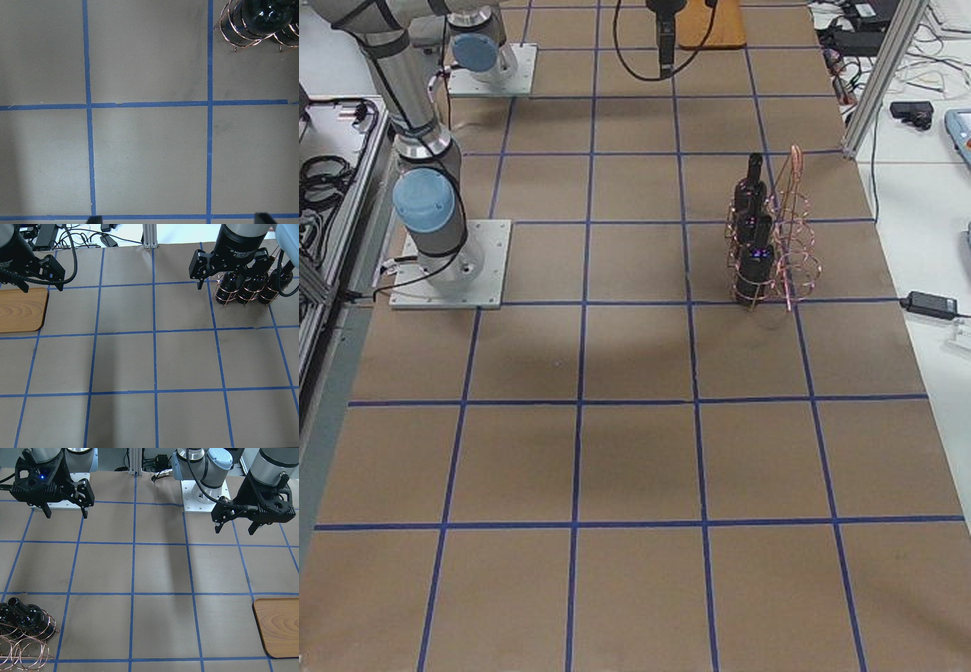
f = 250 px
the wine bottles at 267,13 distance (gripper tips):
279 millimeters
